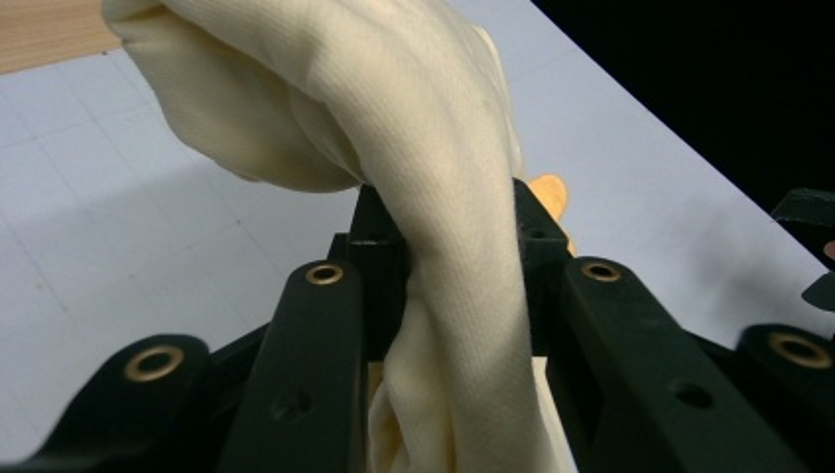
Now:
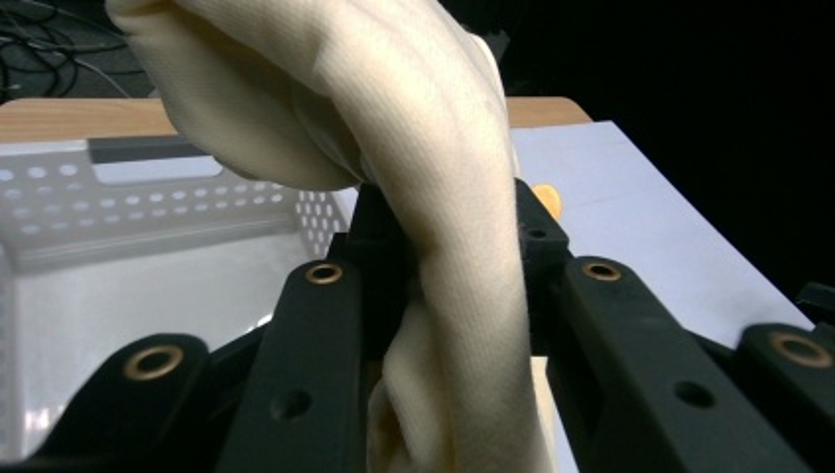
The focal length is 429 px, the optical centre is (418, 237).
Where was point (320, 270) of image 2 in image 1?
on the gripper
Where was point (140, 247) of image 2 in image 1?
out of view
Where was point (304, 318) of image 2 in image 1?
on the gripper
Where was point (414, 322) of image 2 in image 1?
moved
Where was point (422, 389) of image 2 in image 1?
moved
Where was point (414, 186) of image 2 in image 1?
moved
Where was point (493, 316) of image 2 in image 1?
moved
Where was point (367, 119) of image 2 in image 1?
moved
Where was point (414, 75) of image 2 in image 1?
moved
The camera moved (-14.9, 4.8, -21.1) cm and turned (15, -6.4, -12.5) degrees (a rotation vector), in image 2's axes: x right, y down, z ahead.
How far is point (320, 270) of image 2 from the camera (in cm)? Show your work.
In image 1: it moves with the camera, so can't triangulate
Depth by eye ~ 8.1 cm
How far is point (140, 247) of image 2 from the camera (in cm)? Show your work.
In image 1: out of view, so can't triangulate
Depth by eye ~ 31.8 cm
